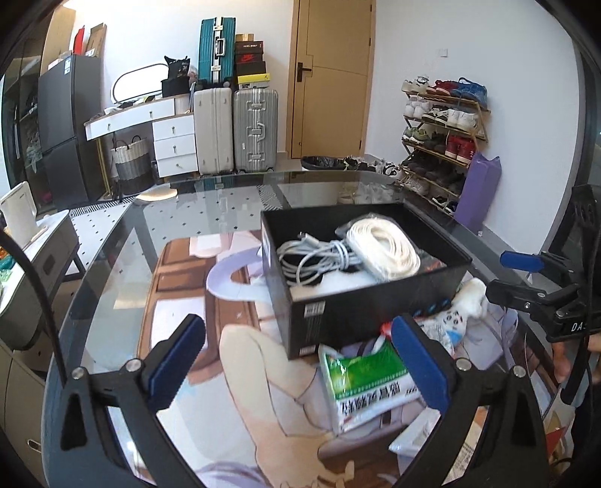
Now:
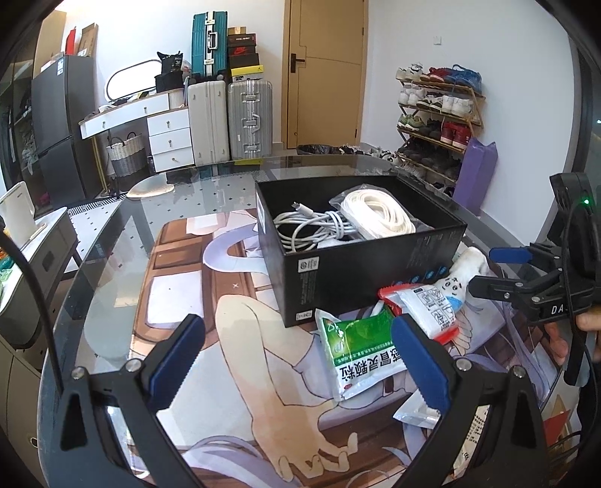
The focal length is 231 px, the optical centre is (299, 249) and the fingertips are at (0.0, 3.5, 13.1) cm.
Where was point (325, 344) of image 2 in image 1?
[327, 379]
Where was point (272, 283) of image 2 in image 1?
[275, 314]
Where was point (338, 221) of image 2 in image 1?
[343, 251]
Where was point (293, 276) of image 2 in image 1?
[298, 314]
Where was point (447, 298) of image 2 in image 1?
[448, 332]
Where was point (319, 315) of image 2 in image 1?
[322, 350]
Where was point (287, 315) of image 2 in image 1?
[291, 348]
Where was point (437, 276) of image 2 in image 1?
[439, 309]
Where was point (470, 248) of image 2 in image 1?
[473, 279]
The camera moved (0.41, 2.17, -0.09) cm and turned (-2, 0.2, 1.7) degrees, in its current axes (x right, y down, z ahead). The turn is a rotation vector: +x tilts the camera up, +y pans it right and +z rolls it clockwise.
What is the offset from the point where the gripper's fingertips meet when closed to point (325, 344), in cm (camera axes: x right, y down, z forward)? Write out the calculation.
Same point in image 1: (327, 379)
Lens distortion: too large to triangulate
Estimated depth: about 15.5 cm
Right of the camera: about 1.9 cm
Down from the camera: about 6.8 cm
Offset = (right, down, depth) - fingertips = (1.9, 6.8, 15.5) - (0.0, 3.5, 13.1) = (1.9, 3.3, 2.4) cm
Between the fingers? no
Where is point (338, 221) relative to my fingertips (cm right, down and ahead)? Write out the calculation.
Same point in image 1: (343, 251)
Lens distortion: small
With the camera's turn undone = (343, 251) rotated by (2, -0.2, -1.7) degrees = (342, 242)
Disparity in y = 242 - 221 = 21 px
Pixels from centre = 242 - 249 = -7 px
Depth = (focal length * move down - pixels from centre * move ahead) / disparity = (231 * 2.17 - (-7) * (-0.09)) / 21 = (501.27 - 0.63) / 21 = 500.64 / 21 = 23.8 cm
Right of the camera = (x - centre x) * depth / focal length = (338 - 299) * 23.8 / 231 = 4.0 cm
Down from the camera = (y - centre y) * depth / focal length = (221 - 249) * 23.8 / 231 = -2.9 cm
Offset = (right, down, depth) - fingertips = (4.0, -2.9, 23.8) - (0.0, 3.5, 13.1) = (4.0, -6.4, 10.7) cm
Between the fingers? no
